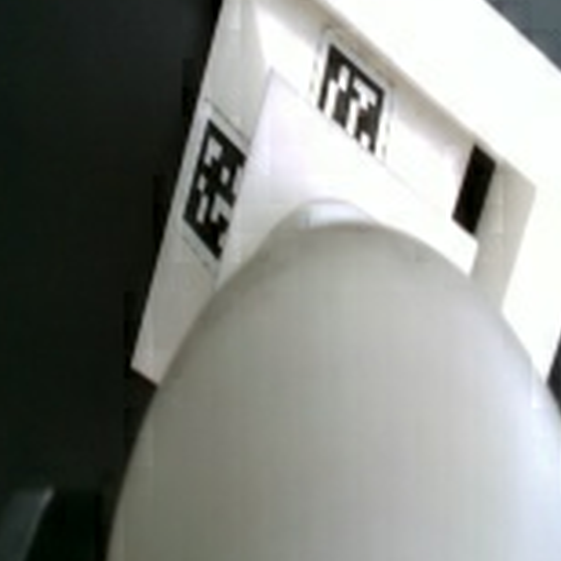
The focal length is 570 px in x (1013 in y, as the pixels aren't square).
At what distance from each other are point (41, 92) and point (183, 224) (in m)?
0.051

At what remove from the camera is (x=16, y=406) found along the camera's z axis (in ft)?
0.660

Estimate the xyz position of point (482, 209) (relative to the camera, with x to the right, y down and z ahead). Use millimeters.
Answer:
(70, -14, 197)

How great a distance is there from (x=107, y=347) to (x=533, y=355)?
0.140 metres

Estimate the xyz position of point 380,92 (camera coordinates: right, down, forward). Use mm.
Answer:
(32, -33, 180)

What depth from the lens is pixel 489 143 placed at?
16.8 centimetres

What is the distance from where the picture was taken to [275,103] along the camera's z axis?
0.445 feet

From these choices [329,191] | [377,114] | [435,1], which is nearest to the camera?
[329,191]

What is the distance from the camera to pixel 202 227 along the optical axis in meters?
0.183

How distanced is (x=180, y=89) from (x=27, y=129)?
0.161ft

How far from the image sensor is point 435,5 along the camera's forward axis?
160 mm

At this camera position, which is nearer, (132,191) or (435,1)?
(435,1)

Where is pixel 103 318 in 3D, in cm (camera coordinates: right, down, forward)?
(-6.0, 0.7, 19.9)

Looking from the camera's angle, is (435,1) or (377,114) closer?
(435,1)

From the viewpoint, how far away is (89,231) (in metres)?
0.194

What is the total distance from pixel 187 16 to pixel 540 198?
0.379ft

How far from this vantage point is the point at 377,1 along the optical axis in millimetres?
159

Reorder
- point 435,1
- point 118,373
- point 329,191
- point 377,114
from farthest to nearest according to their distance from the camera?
point 118,373, point 377,114, point 435,1, point 329,191

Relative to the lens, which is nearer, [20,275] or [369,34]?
[369,34]

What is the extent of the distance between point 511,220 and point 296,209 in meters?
0.082

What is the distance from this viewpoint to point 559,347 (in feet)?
0.697

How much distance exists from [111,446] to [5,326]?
0.041 m

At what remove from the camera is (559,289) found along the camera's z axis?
17.7 centimetres
